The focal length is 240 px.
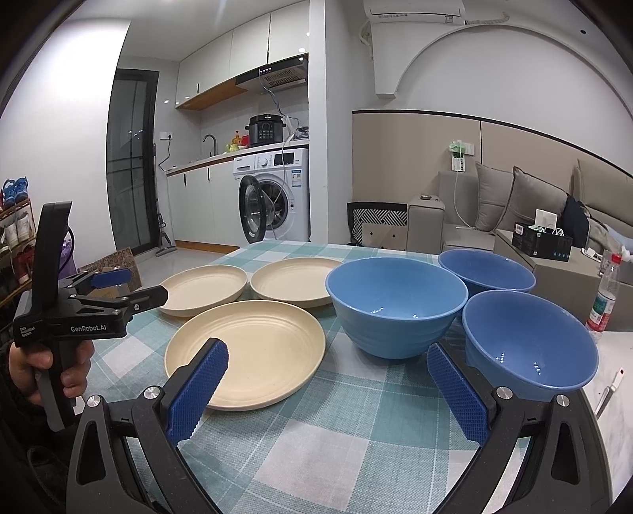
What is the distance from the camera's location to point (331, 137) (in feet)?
4.562

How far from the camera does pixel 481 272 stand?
14.89 inches

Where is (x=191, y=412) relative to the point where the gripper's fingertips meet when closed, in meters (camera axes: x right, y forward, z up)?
(-0.052, -0.061, -0.015)

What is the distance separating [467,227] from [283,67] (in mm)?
1875

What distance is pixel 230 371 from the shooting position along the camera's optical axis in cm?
24.7

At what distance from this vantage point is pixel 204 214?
2.057 meters

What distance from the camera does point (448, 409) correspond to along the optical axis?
19.3cm

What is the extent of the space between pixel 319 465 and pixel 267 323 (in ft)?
0.710

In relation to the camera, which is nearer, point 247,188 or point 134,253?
point 247,188

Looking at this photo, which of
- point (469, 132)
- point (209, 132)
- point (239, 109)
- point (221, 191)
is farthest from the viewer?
point (209, 132)

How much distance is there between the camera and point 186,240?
2.318 meters

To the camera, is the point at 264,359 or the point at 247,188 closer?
the point at 264,359

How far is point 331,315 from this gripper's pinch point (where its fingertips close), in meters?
0.243

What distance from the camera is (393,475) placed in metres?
0.137

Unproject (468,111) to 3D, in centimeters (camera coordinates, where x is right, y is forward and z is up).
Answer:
(108.0, 132.2, 124.8)

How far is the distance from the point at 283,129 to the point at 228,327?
1.858 metres

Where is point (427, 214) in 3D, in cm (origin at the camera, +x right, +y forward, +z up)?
(47.0, 105.7, 27.8)

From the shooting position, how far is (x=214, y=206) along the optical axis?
197.1 centimetres

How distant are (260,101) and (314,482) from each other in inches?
106.20

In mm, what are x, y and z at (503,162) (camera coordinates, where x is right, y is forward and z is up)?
(1340, 1341, 850)

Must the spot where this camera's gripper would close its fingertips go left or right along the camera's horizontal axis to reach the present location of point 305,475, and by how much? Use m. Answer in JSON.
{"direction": "left", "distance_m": 0.019}

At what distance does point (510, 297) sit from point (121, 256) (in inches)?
81.14

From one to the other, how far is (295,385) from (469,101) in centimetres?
212.1

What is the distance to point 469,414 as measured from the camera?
0.066m

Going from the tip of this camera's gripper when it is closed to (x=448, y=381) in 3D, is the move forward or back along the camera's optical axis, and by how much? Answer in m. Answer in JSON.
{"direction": "back", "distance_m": 0.044}

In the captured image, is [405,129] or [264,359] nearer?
[264,359]

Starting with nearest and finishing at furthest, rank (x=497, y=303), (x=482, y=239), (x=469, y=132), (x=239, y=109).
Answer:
1. (x=497, y=303)
2. (x=482, y=239)
3. (x=469, y=132)
4. (x=239, y=109)
